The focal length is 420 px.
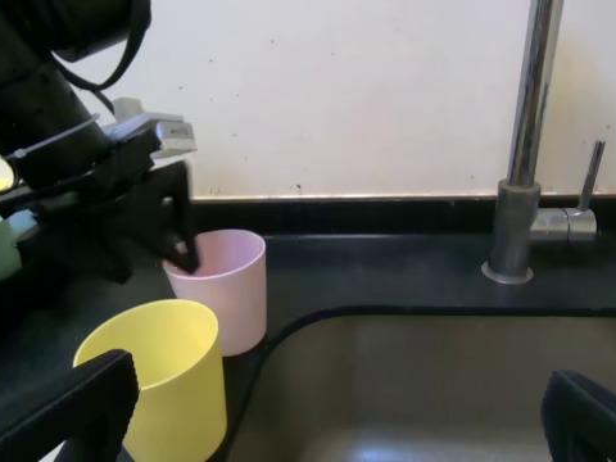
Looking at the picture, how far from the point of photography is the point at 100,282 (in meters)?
0.471

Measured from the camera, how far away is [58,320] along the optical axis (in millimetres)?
417

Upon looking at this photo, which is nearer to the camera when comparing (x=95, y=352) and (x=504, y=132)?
(x=95, y=352)

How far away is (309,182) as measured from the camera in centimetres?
51.1

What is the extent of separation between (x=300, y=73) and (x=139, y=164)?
0.802 feet

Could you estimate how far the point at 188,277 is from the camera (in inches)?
12.25

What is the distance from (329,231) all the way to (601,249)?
0.311 m

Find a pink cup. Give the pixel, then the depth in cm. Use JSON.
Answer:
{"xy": [229, 288], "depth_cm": 31.1}

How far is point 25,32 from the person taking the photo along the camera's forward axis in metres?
0.243

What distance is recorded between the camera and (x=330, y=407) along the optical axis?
0.301 metres

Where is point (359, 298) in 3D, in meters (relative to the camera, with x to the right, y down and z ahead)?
(0.051, 0.065, 0.403)

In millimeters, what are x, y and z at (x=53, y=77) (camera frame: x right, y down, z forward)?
(-147, -89, 254)

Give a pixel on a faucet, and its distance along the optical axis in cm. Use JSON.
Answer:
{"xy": [524, 153], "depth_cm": 37.3}

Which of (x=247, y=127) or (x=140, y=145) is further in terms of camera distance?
(x=247, y=127)

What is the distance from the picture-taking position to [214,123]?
49.6 centimetres

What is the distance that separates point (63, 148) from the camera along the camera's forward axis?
252mm

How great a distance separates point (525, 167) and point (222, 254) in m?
0.286

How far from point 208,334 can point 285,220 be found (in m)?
0.267

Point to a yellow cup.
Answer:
(157,372)

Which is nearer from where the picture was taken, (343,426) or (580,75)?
(343,426)
